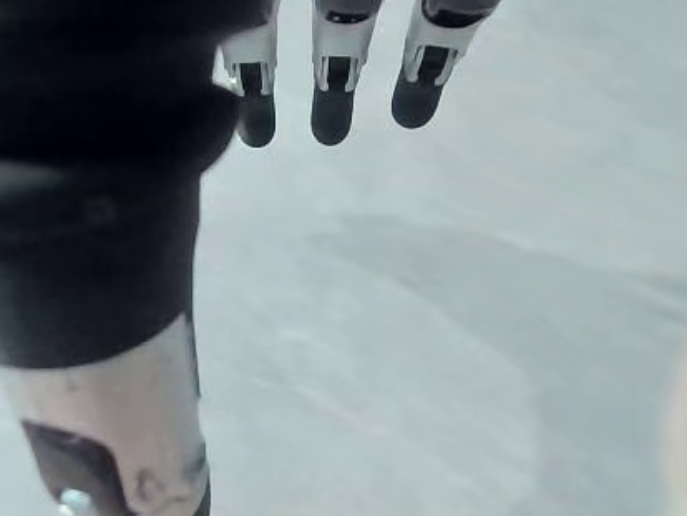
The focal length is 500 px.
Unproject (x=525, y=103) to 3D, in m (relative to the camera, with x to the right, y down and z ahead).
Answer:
(0.104, -0.090, 0.312)

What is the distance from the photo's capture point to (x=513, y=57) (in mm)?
327

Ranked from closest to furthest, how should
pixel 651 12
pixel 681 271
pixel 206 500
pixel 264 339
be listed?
pixel 206 500 → pixel 264 339 → pixel 681 271 → pixel 651 12

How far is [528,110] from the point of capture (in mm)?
310

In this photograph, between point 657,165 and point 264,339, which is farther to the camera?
point 657,165

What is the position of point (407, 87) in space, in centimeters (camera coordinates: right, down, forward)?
(2.1, -5.8, 17.6)

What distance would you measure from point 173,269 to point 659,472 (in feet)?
0.816

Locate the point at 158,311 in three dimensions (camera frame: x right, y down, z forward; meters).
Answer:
(-0.024, 0.007, 0.063)

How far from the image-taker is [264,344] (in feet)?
0.676

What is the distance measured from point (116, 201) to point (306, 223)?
187 millimetres

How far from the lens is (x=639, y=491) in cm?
23.0

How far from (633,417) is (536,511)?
0.067 meters

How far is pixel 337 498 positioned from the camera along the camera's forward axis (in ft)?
0.626

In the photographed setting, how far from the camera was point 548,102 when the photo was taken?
1.042ft

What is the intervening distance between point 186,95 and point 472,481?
0.201m

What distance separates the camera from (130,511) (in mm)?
75

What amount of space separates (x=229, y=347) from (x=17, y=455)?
3.34 inches

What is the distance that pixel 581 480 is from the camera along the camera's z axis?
0.734 ft

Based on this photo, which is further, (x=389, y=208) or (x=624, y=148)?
(x=624, y=148)

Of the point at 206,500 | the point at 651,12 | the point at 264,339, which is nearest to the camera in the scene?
the point at 206,500

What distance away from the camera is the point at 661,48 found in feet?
1.221

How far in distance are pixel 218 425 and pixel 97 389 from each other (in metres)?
0.137

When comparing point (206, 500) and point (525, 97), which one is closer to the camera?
point (206, 500)
